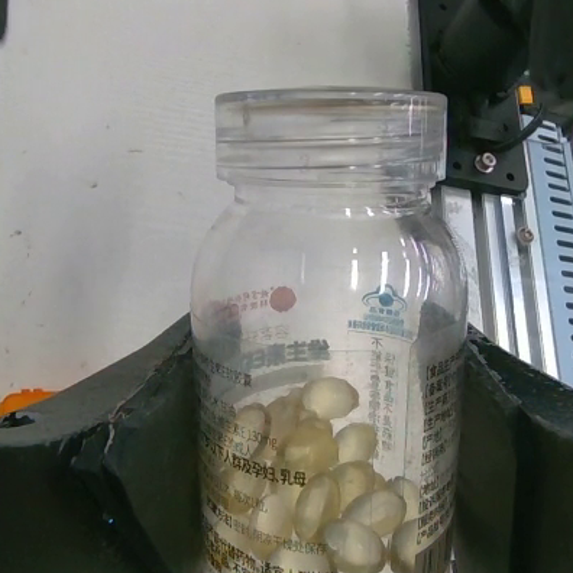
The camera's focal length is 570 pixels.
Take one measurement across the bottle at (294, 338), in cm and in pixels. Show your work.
Physical size ≈ 4.8 cm
Endpoints: (194, 338), (463, 338)
Size in the image = 463 − 194 = 269 px
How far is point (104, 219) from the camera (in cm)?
28.6
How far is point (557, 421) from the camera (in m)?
0.073
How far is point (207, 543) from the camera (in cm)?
10.5
